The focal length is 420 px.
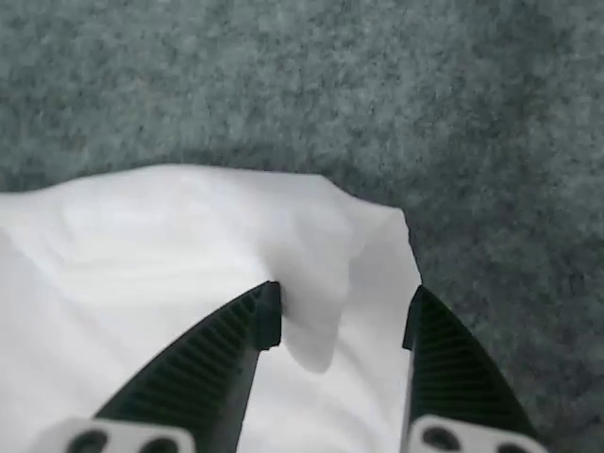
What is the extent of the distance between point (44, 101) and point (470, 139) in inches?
6.22

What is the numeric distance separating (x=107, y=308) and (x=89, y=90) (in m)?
0.082

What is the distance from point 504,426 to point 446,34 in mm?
129

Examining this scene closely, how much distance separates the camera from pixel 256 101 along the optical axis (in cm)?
15.6

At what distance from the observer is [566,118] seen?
148 mm

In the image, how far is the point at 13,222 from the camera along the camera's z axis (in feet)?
0.513

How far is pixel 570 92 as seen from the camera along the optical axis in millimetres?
148

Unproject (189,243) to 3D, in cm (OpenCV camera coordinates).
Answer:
(-4.3, 0.6, 15.2)

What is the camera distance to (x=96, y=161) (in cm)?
15.9

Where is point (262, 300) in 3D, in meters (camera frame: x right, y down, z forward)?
(-0.014, 0.022, 0.124)

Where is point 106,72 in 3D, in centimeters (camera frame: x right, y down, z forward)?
(-7.7, -5.8, 16.0)

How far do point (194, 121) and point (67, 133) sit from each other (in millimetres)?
49

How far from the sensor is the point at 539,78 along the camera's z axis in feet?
0.489

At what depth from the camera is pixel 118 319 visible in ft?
0.513

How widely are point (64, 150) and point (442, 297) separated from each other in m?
0.149

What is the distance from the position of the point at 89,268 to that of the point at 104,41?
85mm

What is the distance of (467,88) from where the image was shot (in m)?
0.151

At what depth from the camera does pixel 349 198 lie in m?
0.148
